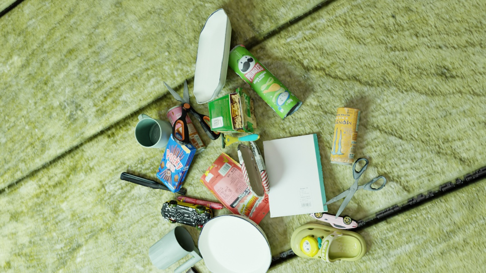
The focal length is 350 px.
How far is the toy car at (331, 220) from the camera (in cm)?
89.6
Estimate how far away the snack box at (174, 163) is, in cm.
99.4
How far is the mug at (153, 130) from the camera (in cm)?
100.8
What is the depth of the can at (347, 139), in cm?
89.5
